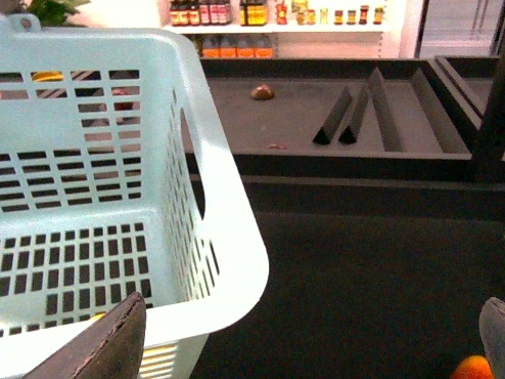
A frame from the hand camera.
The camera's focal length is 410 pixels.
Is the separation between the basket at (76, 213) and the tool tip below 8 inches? No.
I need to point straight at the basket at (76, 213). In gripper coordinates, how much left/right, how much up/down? Left 8.8 inches, down 5.5 inches.
